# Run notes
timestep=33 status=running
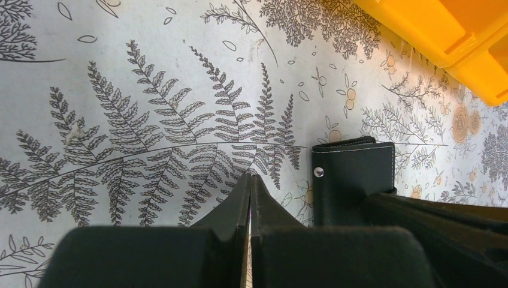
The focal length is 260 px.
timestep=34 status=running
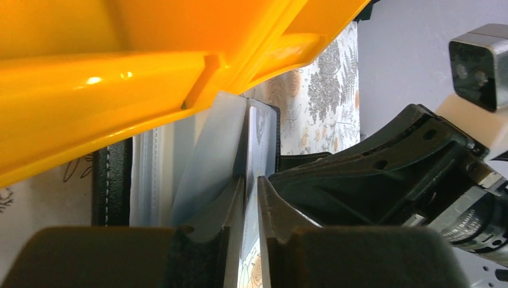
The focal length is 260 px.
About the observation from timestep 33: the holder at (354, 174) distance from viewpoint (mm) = 178
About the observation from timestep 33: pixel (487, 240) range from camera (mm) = 119
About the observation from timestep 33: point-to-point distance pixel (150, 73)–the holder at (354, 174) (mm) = 141
